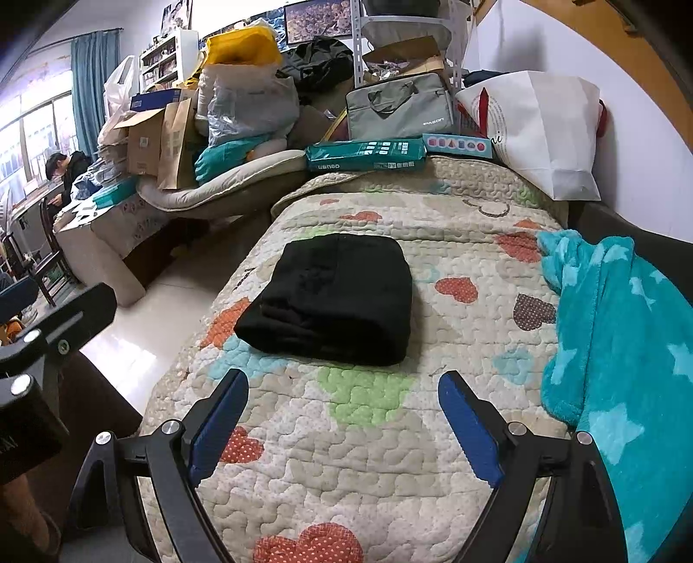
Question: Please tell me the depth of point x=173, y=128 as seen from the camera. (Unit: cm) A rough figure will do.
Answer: ~63 centimetres.

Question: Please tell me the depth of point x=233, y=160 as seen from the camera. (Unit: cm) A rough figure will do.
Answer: ~68 centimetres.

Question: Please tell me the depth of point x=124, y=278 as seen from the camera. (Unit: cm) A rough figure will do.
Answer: ~89 centimetres.

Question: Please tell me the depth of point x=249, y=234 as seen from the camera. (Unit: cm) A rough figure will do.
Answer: ~131 centimetres.

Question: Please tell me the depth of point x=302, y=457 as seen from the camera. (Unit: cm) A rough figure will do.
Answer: ~20 centimetres.

